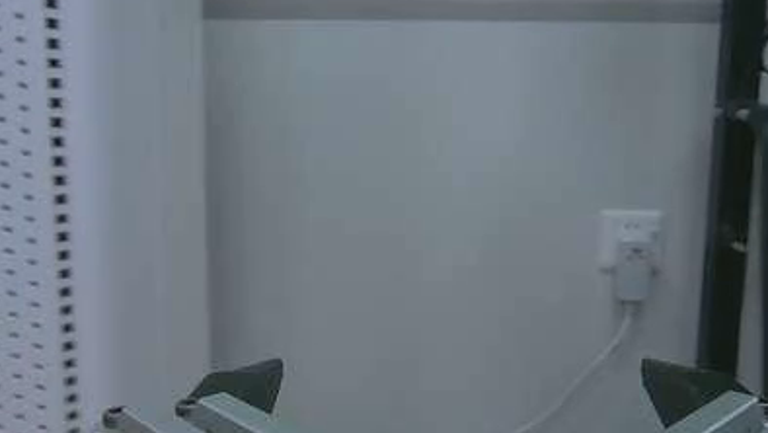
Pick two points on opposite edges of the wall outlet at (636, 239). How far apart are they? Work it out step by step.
Real span ≈ 8.2 cm
Edge pixels: (599, 239), (659, 239)
Span in the image = 659 − 599 = 60 px
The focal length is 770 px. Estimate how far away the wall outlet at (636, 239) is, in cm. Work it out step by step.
Distance = focal length × real span / span in the image = 770 × 8.2 / 60 = 105.2 cm
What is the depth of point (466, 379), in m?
1.11
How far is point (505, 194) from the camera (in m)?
1.07
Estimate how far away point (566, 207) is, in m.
1.07
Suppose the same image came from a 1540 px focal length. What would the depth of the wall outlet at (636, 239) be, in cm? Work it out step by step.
Distance = focal length × real span / span in the image = 1540 × 8.2 / 60 = 210.5 cm
